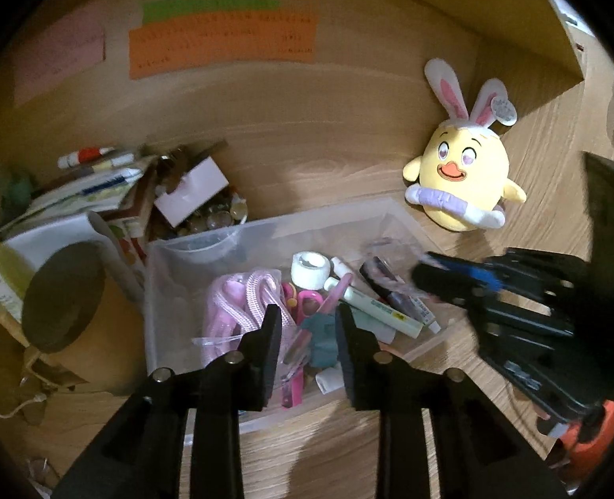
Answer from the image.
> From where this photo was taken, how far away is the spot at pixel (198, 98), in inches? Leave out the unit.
8
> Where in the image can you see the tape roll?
(311, 267)
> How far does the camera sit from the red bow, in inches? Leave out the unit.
can't see any red bow
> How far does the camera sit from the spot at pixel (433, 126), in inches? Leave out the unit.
14
